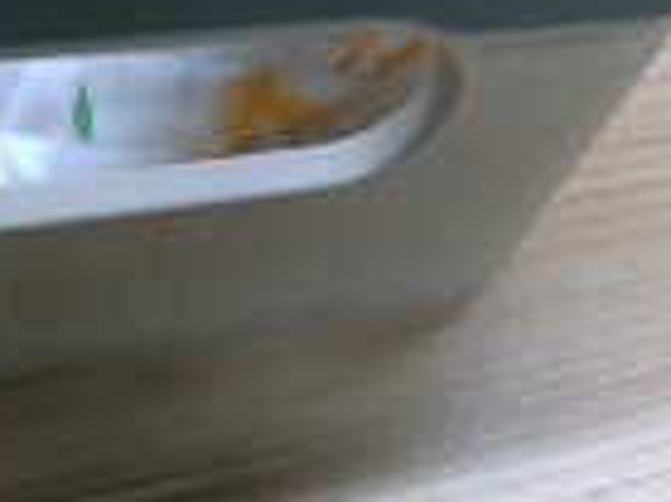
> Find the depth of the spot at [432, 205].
13.8 cm
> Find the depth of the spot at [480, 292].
17.9 cm
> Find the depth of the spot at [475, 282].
17.1 cm
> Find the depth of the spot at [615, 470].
17.0 cm
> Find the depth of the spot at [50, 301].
13.2 cm
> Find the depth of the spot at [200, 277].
13.8 cm
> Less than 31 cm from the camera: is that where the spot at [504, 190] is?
Yes
